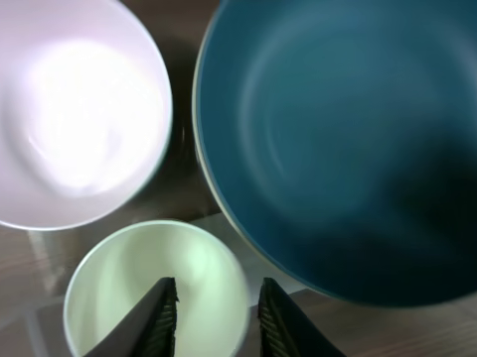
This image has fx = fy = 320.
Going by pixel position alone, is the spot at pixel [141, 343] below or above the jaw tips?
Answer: In the image, the spot at pixel [141, 343] is below the jaw tips.
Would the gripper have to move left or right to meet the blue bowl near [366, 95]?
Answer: Relative to my fingers, the blue bowl near [366, 95] is on my right.
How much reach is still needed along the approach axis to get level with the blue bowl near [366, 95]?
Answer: Measured along the approach axis, the fingertips are short of the blue bowl near [366, 95] by 14.3 cm.
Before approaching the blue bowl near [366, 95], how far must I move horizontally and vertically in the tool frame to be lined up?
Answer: In the gripper's own frame, pointing the fingers straight at the blue bowl near [366, 95] calls for a shift of 9.6 cm to the right and 2.9 cm up.
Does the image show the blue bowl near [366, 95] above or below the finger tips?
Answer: In the image, the blue bowl near [366, 95] is above the finger tips.
